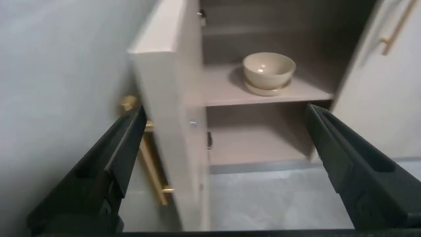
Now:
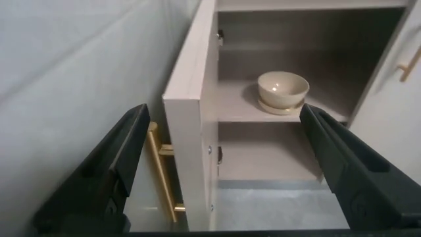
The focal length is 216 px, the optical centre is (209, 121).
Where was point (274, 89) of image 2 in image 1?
[260, 70]
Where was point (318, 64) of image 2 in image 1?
[303, 44]
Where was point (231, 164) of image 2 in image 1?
[222, 149]
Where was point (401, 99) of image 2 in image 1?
[384, 73]
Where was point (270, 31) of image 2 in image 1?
[254, 12]
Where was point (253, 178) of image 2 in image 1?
[244, 161]
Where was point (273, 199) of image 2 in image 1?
[264, 181]
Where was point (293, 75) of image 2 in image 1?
[279, 55]
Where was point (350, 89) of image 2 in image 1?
[335, 67]
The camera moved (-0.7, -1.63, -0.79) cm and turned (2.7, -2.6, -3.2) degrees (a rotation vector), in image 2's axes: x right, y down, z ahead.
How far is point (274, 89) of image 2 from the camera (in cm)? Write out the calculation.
Match in image 1: (260, 70)
Lens distortion: small
With the camera's turn undone = (260, 70) rotated by (-2.7, 2.6, 3.2) degrees = (272, 83)
Parallax in y = 83 - 89 = -6 px, too small to triangulate
Depth ≈ 71.0 cm
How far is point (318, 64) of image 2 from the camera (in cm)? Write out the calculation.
Match in image 1: (303, 44)
Lens distortion: small
With the camera's turn undone = (303, 44) rotated by (-2.7, 2.6, 3.2) degrees = (317, 59)
Parallax in y = 59 - 64 = -5 px, too small to triangulate
Depth ≈ 89.1 cm
